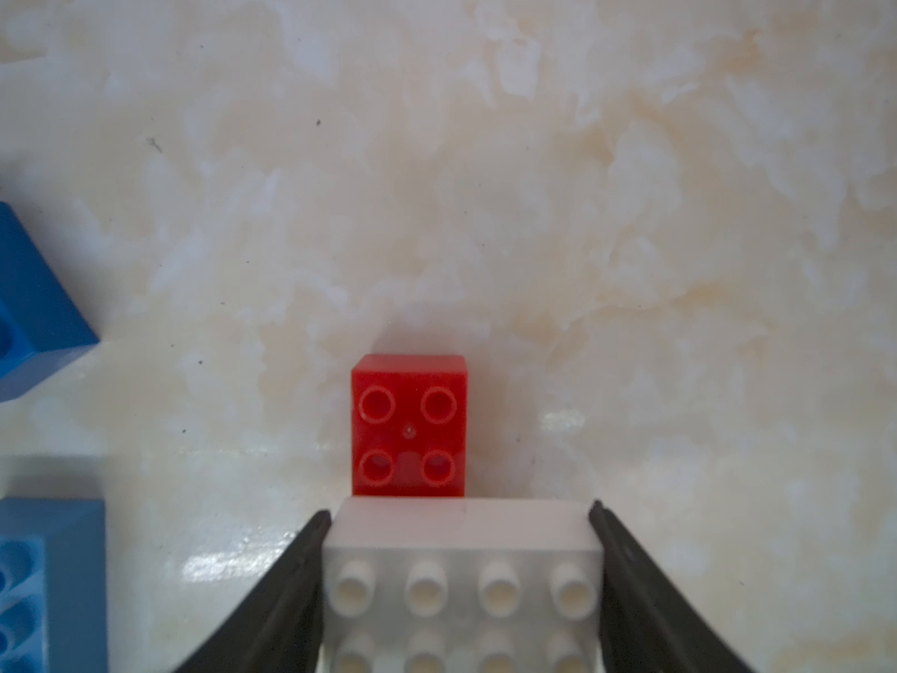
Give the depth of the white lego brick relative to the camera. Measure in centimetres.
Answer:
approx. 7.4 cm
